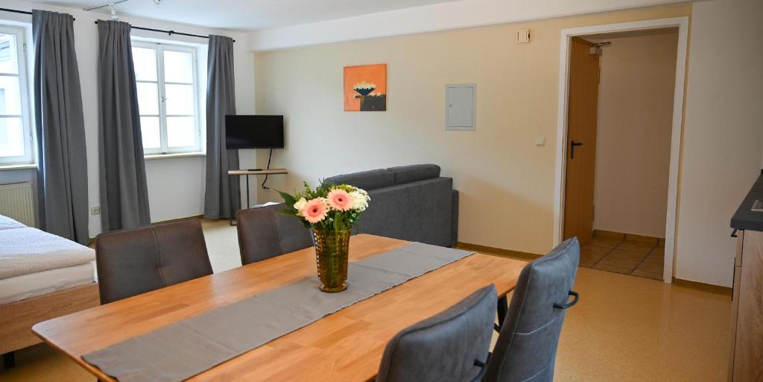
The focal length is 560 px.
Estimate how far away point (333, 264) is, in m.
2.025
